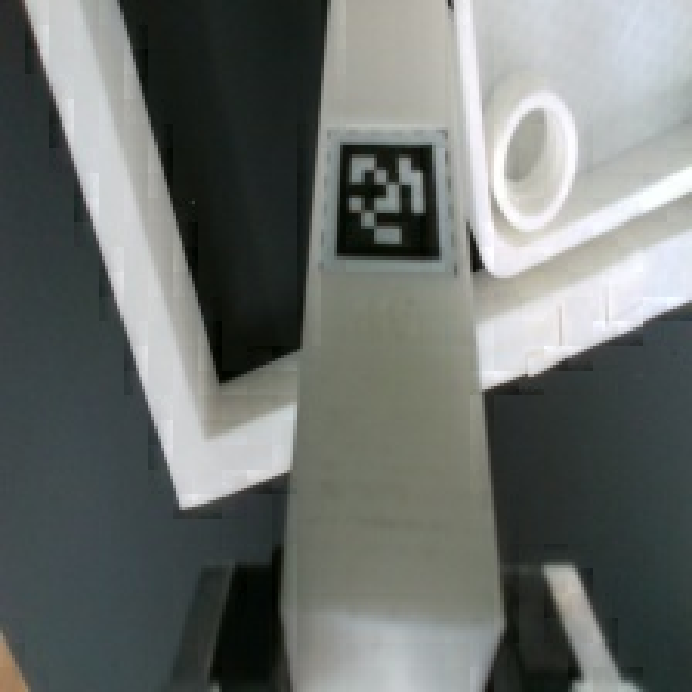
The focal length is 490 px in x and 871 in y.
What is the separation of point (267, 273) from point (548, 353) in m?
0.136

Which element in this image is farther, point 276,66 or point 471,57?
point 276,66

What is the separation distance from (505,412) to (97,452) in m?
0.227

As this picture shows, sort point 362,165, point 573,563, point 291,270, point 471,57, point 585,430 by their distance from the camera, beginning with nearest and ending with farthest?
1. point 362,165
2. point 471,57
3. point 291,270
4. point 585,430
5. point 573,563

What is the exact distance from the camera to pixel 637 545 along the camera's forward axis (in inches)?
11.66

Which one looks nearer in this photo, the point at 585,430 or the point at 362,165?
the point at 362,165

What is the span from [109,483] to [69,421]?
0.095 feet

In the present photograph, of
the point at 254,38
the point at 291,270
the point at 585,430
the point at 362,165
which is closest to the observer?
the point at 362,165

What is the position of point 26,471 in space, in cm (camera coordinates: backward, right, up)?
(-27.5, -18.2, -4.1)

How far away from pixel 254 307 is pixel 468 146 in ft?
0.377

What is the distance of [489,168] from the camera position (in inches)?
8.19

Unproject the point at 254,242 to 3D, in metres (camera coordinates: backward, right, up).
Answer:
(-0.241, -0.047, 0.027)

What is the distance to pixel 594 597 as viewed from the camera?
306mm

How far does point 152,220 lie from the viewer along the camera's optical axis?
216 millimetres

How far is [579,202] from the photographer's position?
22.0 centimetres

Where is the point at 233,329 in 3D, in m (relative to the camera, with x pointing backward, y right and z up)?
(-0.254, -0.061, 0.003)

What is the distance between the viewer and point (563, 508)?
28.7 centimetres

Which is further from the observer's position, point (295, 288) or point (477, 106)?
point (295, 288)

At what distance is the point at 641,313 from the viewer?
22.0 cm

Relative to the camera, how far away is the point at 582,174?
23.1 cm

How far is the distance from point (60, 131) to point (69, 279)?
0.042 meters

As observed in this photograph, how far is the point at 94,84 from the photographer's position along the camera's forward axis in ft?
0.631
